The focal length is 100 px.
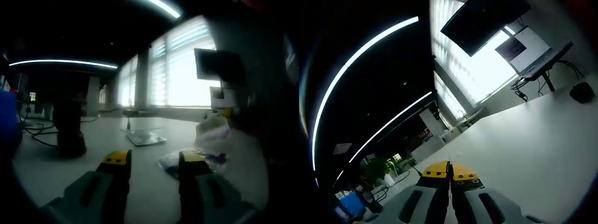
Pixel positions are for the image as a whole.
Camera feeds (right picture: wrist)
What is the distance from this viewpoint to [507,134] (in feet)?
1.061

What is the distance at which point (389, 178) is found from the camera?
63.2 cm

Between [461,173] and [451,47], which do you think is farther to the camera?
[451,47]

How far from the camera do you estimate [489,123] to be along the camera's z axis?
2.124ft

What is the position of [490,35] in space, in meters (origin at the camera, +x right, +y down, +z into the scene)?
(0.230, -0.509, 0.449)

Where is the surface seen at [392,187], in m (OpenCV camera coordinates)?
(-0.500, 0.583, 0.519)

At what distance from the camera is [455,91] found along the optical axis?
263.1 centimetres

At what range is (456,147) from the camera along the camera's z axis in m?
0.637

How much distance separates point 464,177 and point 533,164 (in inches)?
6.27

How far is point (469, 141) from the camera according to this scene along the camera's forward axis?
59.3cm

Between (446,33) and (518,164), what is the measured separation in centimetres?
86.2

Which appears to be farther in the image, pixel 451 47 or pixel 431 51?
pixel 431 51

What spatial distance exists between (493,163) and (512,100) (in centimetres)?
115.2

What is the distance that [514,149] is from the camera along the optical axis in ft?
0.735

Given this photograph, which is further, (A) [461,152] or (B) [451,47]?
(B) [451,47]

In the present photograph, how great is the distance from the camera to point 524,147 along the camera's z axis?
0.196 m

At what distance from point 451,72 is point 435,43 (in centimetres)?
87.2
